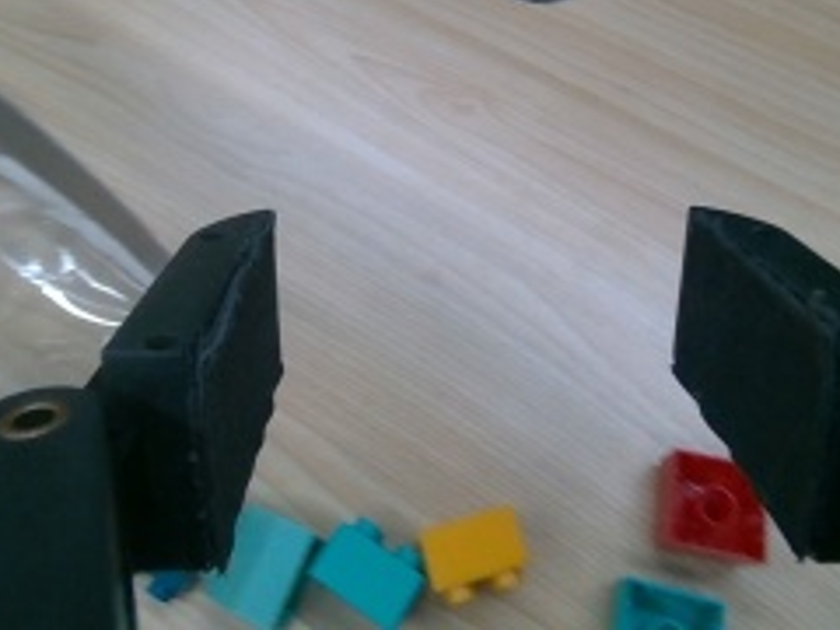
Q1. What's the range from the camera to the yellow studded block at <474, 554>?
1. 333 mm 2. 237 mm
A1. 2

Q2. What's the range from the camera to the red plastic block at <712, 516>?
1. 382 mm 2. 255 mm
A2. 2

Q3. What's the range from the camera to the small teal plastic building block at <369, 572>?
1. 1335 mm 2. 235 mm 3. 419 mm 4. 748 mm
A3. 2

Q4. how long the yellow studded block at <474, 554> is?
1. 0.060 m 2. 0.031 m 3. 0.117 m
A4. 2

